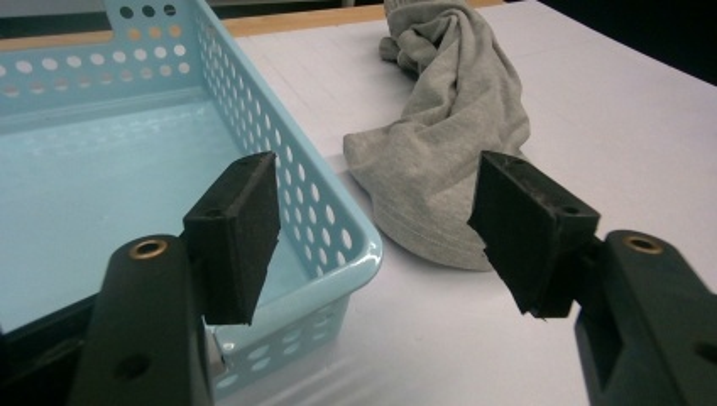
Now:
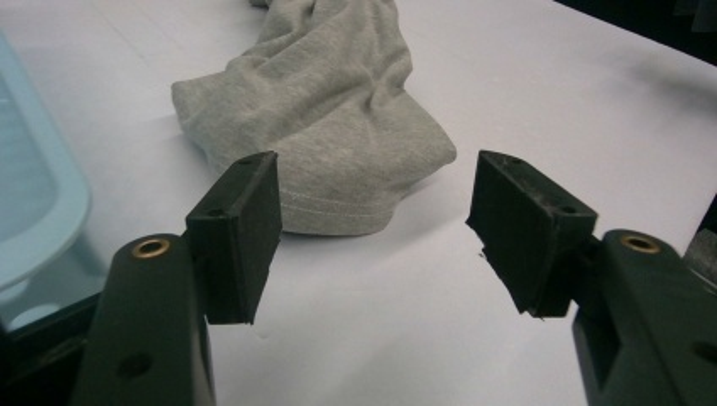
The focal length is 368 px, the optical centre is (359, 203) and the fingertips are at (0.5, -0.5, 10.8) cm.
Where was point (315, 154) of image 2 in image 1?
[464, 207]
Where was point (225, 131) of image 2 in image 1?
[396, 181]
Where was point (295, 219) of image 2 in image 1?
[442, 253]
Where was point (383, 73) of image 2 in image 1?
[507, 138]
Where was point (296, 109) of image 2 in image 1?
[452, 171]
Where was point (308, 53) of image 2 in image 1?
[460, 126]
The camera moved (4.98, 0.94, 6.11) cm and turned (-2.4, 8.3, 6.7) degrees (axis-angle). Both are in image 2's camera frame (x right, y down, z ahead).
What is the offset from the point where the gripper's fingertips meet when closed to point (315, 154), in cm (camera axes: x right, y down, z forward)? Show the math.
Same point in image 1: (464, 207)
Lens distortion: small
Without the rotation = (464, 207) rotated by (2.4, -8.3, -6.7) degrees = (407, 183)
Parallax in x = 407 - 315 = 92 px
Pixels from centre = 407 - 359 = 48 px
Depth = (focal length × move right - pixels from centre × move ahead) / parallax = (368 × 4.98 - 48 × 6.11) / 92 = (1832.64 - 293.28) / 92 = 1539.36 / 92 = 16.7 cm
Right of the camera = (x - centre x) × depth / focal length = (315 - 359) × 16.7 / 368 = -2.0 cm
Down from the camera = (y - centre y) × depth / focal length = (154 - 203) × 16.7 / 368 = -2.2 cm
From the fingertips = (right, down, depth) - fingertips = (-2.0, -2.2, 16.7) - (0.5, -0.5, 10.8) = (-2.5, -1.7, 5.9) cm
Between the fingers? no
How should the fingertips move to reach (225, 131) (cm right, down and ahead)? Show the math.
Same point in image 1: (396, 181)
Lens distortion: small
Without the rotation = (396, 181) rotated by (2.4, -8.3, -6.7) degrees = (339, 165)
Parallax in x = 339 - 225 = 114 px
Pixels from centre = 339 - 359 = -20 px
Depth = (focal length × move right - pixels from centre × move ahead) / parallax = (368 × 4.98 - (-20) × 6.11) / 114 = (1832.64 - (-122.2)) / 114 = 1954.84 / 114 = 17.1 cm
Right of the camera = (x - centre x) × depth / focal length = (225 - 359) × 17.1 / 368 = -6.2 cm
Down from the camera = (y - centre y) × depth / focal length = (131 - 203) × 17.1 / 368 = -3.3 cm
From the fingertips = (right, down, depth) - fingertips = (-6.2, -3.3, 17.1) - (0.5, -0.5, 10.8) = (-6.7, -2.8, 6.3) cm
Between the fingers? no
